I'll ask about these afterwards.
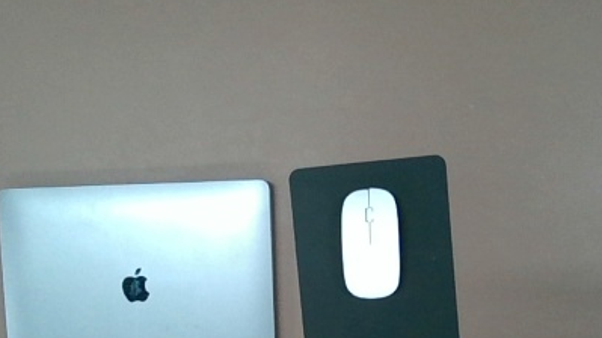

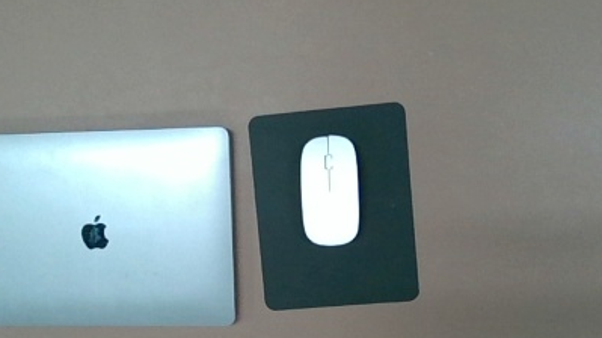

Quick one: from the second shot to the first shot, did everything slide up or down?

Down

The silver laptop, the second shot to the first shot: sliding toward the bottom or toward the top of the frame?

Toward the bottom

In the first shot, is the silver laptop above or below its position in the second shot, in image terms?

Below

